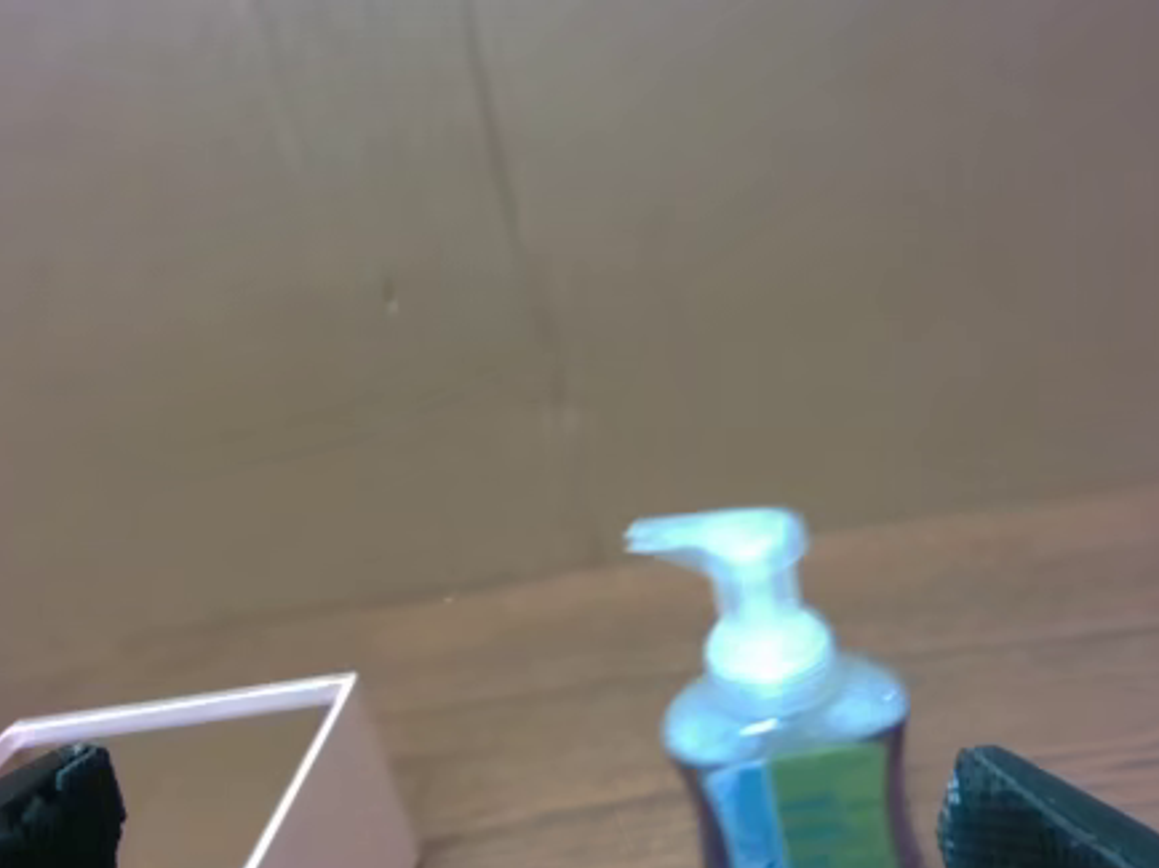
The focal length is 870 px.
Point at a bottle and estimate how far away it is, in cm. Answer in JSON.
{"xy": [783, 725], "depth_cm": 27.9}
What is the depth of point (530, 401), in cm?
61.7
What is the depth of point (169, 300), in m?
0.64
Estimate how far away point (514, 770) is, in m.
0.46
